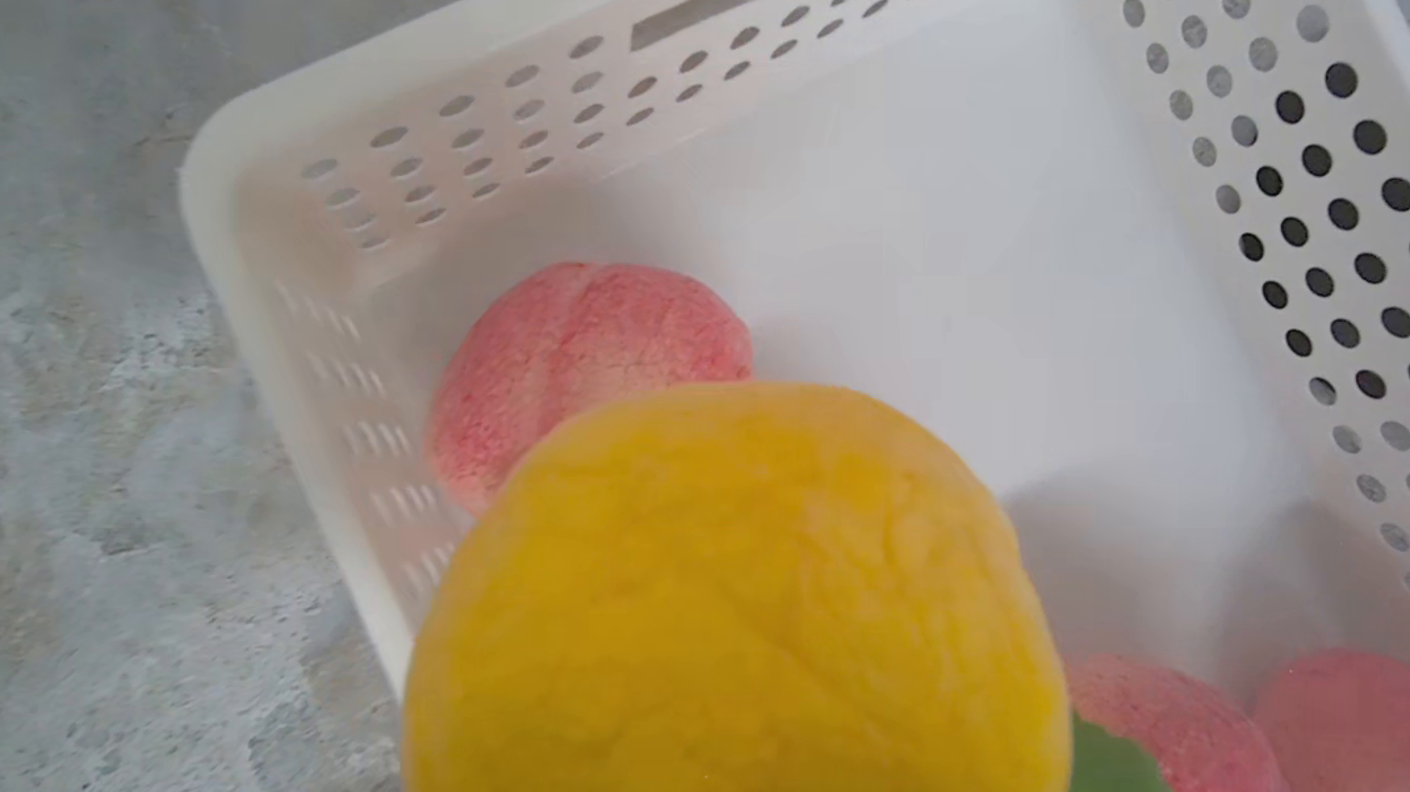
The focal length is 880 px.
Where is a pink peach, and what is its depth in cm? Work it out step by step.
Location: (586, 335)
Opposite edges: (427, 432), (711, 290)
Apparent size = √((711 − 427)² + (432 − 290)²) = 318 px
Physical size ≈ 6.5 cm
Depth = focal length × physical size ÷ apparent size = 880 × 6.5 ÷ 318 = 18.0 cm
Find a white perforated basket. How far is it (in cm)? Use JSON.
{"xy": [998, 89], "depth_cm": 26.2}
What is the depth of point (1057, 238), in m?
0.260
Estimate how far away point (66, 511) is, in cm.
22.1
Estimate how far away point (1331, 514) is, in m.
0.265
